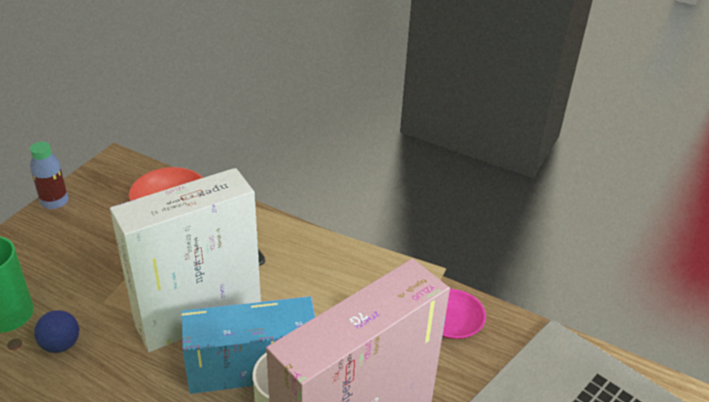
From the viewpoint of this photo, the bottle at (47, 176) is 49.4 inches away.
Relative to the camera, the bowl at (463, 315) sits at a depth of 45.1 inches.
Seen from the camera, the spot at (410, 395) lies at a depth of 34.4 inches.
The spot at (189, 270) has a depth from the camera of 40.6 inches.
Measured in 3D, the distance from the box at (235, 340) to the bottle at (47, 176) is 18.8 inches.
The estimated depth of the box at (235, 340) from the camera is 38.9 inches.
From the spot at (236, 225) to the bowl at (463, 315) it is 14.0 inches.
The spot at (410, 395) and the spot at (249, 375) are 9.9 inches apart.
